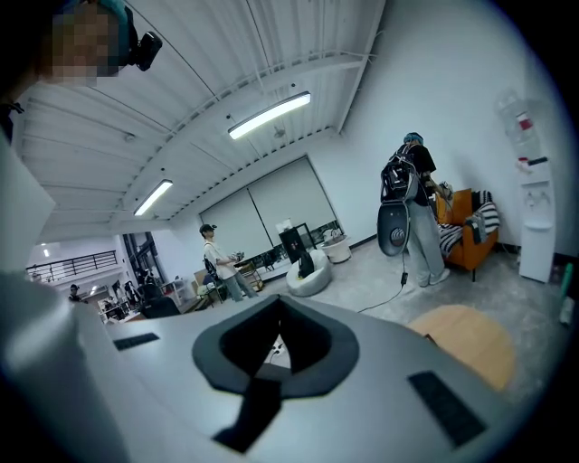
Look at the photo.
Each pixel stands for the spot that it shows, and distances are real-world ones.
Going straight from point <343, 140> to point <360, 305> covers 3.19 meters.
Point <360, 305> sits 1.17 meters from the camera.
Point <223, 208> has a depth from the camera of 3.34 meters.
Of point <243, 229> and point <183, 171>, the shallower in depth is point <183, 171>.
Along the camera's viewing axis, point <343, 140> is 2.63 meters out.
